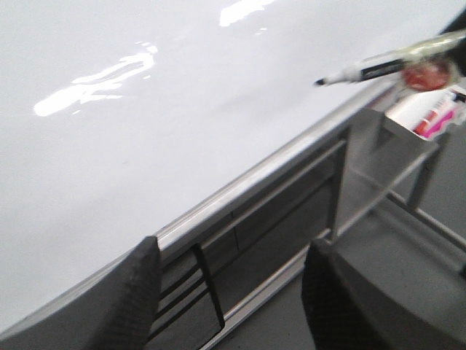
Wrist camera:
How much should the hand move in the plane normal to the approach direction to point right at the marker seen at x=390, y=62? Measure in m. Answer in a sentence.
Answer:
To line the gripper up with the marker seen at x=390, y=62 in its own frame, it should move 0.107 m to the right and 0.048 m up.
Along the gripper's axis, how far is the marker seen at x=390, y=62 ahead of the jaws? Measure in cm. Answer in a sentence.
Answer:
The gripper's remaining advance to be level with the marker seen at x=390, y=62 is 14.9 cm.
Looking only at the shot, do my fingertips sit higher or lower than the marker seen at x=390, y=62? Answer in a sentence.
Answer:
In the shot, the fingertips appear lower than the marker seen at x=390, y=62.
